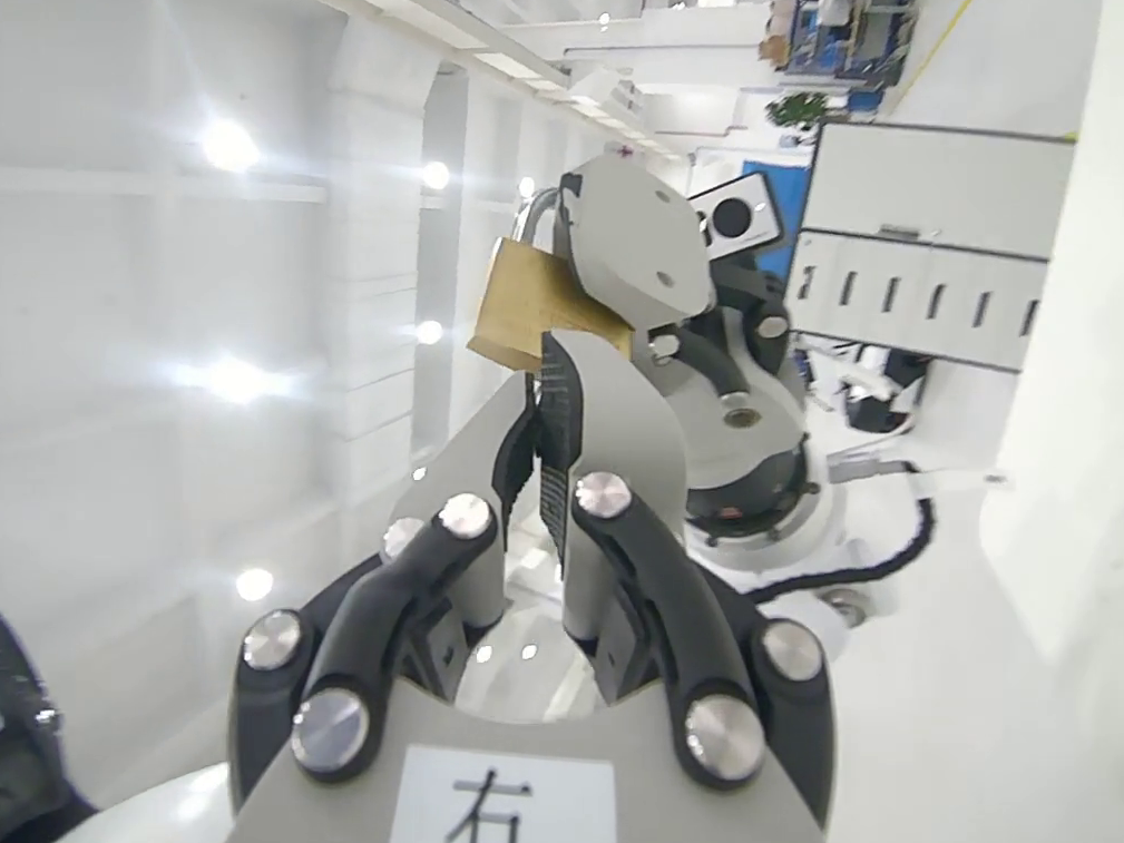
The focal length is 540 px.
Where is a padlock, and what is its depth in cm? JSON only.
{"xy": [530, 295], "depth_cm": 15.9}
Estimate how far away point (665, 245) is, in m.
0.174
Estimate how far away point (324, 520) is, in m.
4.372
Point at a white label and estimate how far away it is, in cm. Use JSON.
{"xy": [476, 817], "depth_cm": 5.4}
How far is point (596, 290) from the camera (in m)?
0.161
